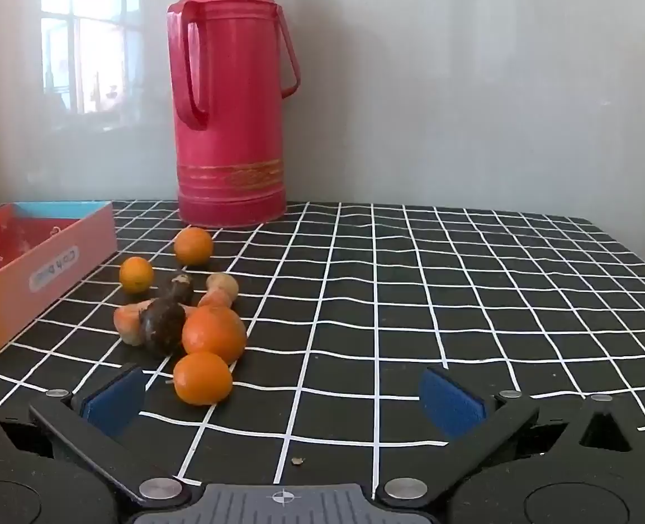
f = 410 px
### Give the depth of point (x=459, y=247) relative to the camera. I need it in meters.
about 0.467 meters

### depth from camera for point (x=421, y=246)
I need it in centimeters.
about 46.5 centimeters

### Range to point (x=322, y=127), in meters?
about 0.600 meters

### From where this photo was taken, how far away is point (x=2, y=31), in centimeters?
about 55.3 centimeters

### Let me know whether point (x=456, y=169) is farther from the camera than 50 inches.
no

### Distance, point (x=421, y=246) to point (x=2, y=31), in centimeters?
about 86.8 centimeters

